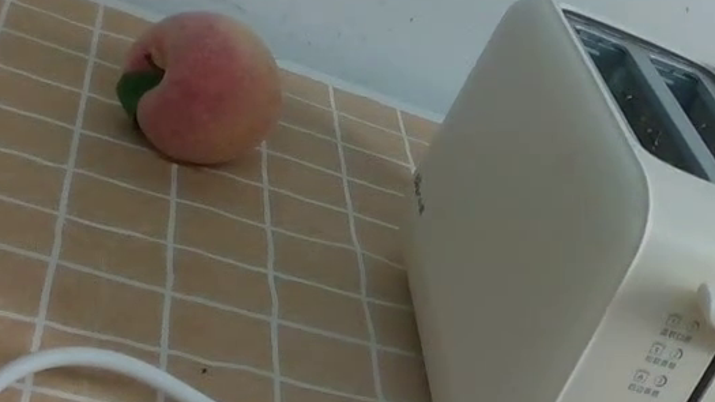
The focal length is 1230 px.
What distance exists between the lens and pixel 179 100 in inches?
23.65

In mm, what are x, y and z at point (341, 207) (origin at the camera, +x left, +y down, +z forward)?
(9, 4, 691)

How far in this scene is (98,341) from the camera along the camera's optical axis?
19.75 inches

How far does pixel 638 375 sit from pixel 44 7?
435 mm

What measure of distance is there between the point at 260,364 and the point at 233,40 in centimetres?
16.5

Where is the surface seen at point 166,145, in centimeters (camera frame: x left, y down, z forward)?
(9.2, -2.7, 61.8)

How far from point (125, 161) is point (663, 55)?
0.267 metres

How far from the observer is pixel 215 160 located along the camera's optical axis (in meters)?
0.630

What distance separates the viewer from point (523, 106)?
521mm

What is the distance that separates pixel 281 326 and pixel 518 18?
178mm

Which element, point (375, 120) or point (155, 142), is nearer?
point (155, 142)

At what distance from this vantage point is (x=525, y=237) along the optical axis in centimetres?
48.1

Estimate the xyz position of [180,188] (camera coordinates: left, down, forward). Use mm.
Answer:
(87, -6, 627)

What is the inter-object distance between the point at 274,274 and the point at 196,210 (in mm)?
52

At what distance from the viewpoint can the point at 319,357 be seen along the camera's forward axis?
1.840 ft

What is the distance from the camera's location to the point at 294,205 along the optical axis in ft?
2.197

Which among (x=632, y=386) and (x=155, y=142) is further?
(x=155, y=142)

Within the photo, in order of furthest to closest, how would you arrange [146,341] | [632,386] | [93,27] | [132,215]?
[93,27], [132,215], [146,341], [632,386]

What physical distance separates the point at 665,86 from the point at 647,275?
0.479 feet

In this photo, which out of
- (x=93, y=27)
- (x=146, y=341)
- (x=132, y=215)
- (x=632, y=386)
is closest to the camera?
(x=632, y=386)

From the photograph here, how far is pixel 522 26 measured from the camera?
55.2 centimetres

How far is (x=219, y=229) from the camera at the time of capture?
0.613 meters

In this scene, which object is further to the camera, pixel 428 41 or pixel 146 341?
pixel 428 41
